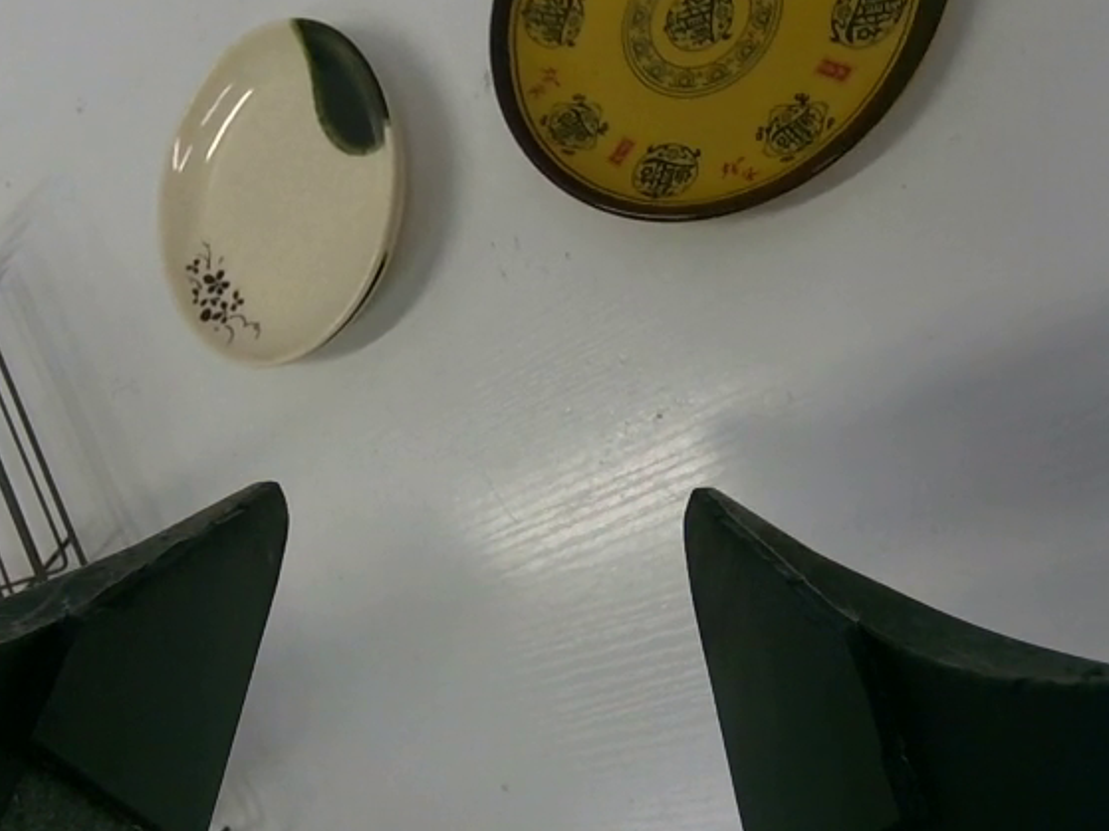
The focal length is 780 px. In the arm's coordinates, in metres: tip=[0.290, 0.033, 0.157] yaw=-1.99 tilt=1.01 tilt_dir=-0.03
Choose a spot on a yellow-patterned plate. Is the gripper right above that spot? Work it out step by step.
Yellow-patterned plate: at (681, 78)
Where the gripper would land: (697, 483)
Error right in the image ~ -0.001 m
Error up in the image ~ 0.142 m
Image right, in the arm's axes = (cos(yaw), sin(yaw)) = (cos(-1.99), sin(-1.99)) = (-0.407, -0.913)
Image up, in the arm's axes = (-sin(yaw), cos(yaw)) = (0.913, -0.407)
Move = error right * image right + error up * image up = -0.001 * (-0.407, -0.913) + 0.142 * (0.913, -0.407) = (0.130, -0.057) m
Target = tip + move = (0.290, 0.033) + (0.130, -0.057) = (0.420, -0.024) m
Distance to move = sqrt(0.130**2 + (-0.057)**2) = 0.142 m
Lined up (within 0.02 m)? 0.142 >= 0.02, so no
